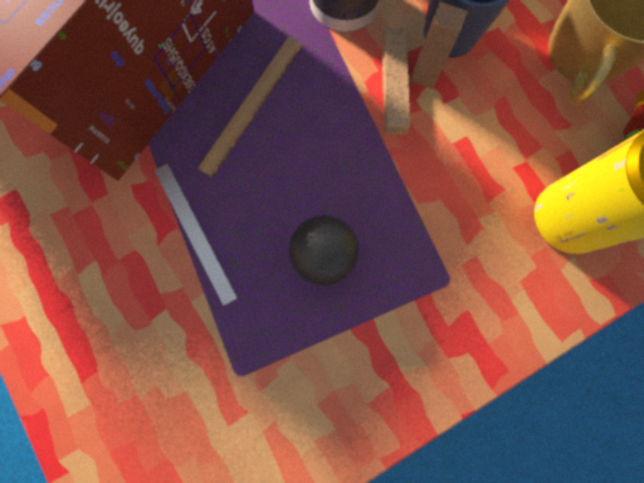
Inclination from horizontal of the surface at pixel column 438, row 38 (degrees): 90 degrees
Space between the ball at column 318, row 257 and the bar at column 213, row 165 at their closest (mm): 98 millimeters
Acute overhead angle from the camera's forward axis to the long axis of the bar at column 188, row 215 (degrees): 30 degrees
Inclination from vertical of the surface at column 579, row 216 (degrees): 0 degrees
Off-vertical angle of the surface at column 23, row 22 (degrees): 90 degrees
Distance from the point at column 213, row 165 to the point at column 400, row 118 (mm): 174 millimeters
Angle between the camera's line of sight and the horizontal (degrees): 79 degrees
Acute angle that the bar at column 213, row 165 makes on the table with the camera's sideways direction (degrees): 59 degrees
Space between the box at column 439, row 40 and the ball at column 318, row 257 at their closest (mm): 160 millimeters
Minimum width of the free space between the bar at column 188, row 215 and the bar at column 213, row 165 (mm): 23 millimeters
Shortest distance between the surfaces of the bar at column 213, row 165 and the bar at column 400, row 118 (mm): 78 millimeters
